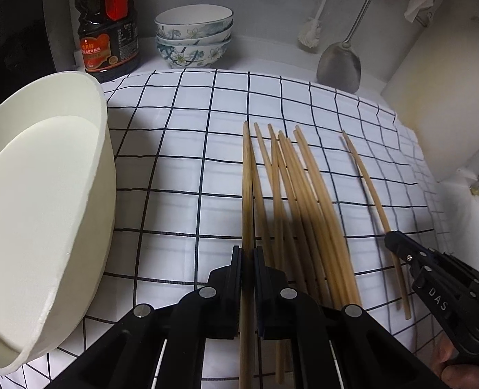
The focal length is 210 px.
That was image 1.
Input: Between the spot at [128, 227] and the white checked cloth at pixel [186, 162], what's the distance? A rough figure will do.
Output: 8cm
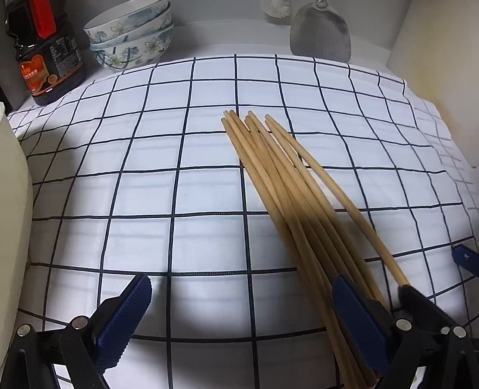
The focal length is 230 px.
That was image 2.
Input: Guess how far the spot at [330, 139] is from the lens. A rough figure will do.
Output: 19cm
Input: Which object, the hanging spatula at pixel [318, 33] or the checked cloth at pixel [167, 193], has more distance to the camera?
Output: the hanging spatula
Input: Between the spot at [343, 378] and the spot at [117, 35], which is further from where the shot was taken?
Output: the spot at [117, 35]
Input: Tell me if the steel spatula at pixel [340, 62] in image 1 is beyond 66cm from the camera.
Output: no
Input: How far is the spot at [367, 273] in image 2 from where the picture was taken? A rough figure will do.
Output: 12cm
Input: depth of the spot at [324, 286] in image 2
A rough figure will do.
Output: 12cm
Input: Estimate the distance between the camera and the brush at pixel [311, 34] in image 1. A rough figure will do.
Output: 29cm
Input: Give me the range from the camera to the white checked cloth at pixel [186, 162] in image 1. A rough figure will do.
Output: 20cm
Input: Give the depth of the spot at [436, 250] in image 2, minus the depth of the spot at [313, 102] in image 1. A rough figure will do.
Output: -14cm
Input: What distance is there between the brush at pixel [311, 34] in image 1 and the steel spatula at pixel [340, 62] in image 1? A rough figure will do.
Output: 9cm
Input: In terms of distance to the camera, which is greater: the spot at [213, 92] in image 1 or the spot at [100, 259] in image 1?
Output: the spot at [213, 92] in image 1
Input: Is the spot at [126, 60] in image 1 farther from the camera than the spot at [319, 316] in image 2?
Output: yes
